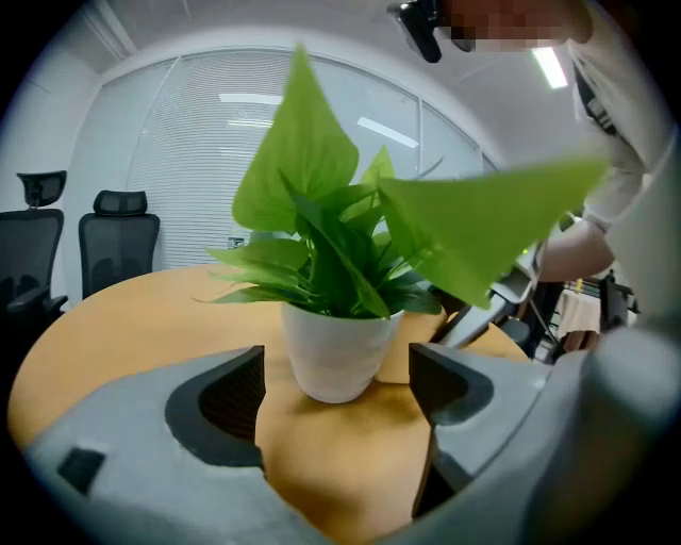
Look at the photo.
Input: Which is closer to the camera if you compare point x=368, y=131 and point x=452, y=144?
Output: point x=368, y=131
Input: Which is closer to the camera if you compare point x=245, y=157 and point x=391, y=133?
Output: point x=245, y=157
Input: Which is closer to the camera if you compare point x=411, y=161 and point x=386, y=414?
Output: point x=386, y=414
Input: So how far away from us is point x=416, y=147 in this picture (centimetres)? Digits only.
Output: 113.9
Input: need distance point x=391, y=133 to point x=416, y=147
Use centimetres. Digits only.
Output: 27.5
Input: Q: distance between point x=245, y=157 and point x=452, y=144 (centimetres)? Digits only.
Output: 199.1
